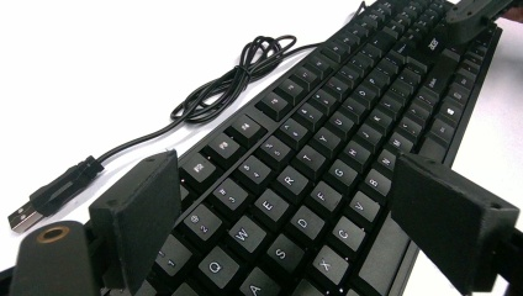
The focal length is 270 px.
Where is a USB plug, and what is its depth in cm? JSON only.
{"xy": [51, 196], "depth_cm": 13.3}
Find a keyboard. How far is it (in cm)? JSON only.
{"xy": [285, 231], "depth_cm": 13.3}
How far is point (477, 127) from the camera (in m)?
0.22
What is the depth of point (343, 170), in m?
0.15
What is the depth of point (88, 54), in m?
0.21
